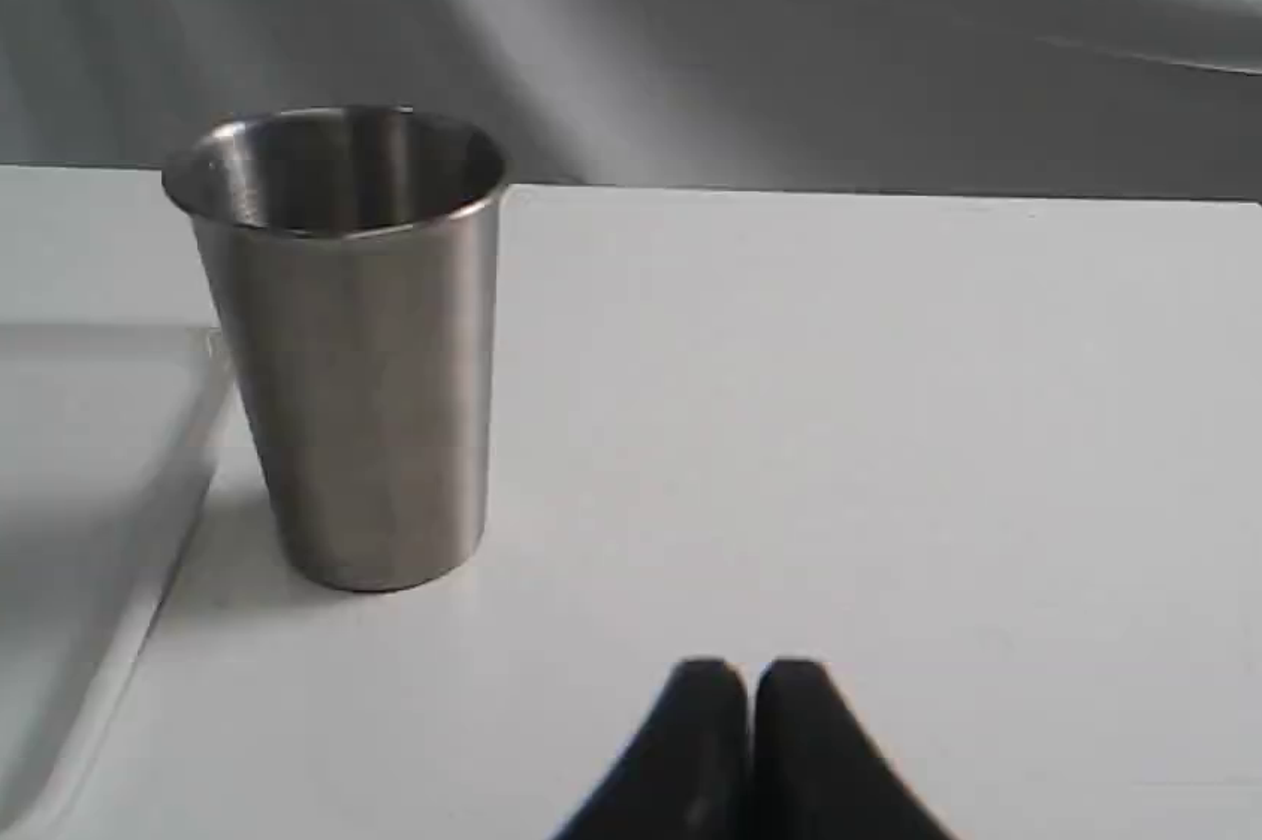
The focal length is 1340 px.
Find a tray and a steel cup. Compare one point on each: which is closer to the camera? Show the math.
Tray: at (5, 597), depth ≈ 37.3 cm
Steel cup: at (355, 344), depth ≈ 33.5 cm
Compare the depths: 33.5 < 37.3
Answer: steel cup
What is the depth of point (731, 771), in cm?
9.6
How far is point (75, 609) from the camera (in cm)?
37.1
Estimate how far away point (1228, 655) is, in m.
0.40
